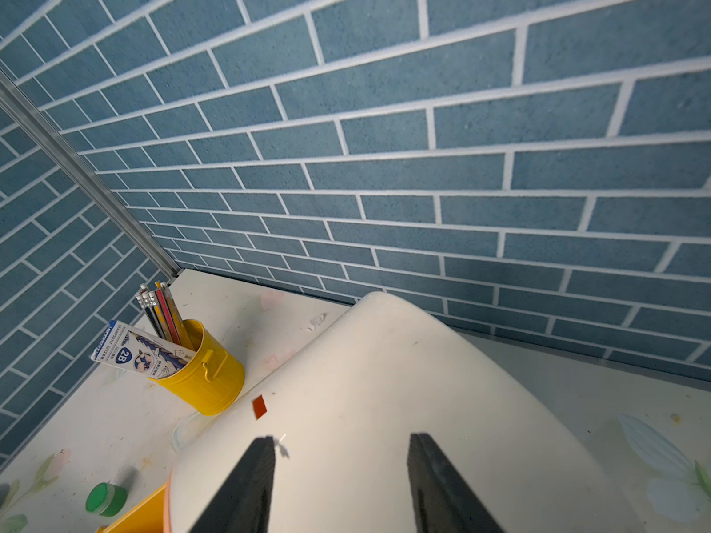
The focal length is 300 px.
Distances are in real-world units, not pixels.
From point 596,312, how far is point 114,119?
694mm

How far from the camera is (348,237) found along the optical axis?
1.388 ft

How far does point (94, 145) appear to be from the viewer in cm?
51.7

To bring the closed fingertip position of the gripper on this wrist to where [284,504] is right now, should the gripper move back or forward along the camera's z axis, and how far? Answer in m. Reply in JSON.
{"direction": "forward", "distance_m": 0.032}

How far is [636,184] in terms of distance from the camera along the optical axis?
0.25m

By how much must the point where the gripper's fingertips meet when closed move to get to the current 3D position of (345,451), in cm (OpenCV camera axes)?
(0.2, 2.6, 4.3)

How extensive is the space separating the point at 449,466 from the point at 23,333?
0.82m

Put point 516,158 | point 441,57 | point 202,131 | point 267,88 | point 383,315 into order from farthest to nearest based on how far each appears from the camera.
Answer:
point 202,131 > point 267,88 > point 516,158 > point 441,57 > point 383,315

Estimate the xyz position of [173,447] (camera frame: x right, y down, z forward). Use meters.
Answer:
(-0.280, 0.259, 0.430)

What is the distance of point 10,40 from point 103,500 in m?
0.62

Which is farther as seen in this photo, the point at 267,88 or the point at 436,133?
the point at 267,88

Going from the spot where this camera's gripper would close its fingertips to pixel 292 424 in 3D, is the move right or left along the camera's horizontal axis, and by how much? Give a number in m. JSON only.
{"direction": "left", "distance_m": 0.026}

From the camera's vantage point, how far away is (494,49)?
8.72 inches

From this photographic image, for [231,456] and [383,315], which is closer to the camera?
[231,456]

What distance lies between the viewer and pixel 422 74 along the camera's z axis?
0.813 feet

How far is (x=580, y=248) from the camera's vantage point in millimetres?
305

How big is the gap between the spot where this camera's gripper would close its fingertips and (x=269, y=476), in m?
0.02

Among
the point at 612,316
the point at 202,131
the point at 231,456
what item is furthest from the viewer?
the point at 202,131

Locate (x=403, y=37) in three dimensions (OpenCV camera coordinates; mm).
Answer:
(35, -161, 235)

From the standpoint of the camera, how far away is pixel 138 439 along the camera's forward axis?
17.85 inches

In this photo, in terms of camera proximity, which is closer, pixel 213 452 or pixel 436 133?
pixel 213 452

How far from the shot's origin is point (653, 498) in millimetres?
294

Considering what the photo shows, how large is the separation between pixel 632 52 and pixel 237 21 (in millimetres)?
297

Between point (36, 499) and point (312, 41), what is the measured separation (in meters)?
0.72

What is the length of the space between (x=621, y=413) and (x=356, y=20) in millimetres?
450

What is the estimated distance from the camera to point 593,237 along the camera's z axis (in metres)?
0.29

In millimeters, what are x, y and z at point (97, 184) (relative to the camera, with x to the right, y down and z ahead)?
(-551, -163, 601)
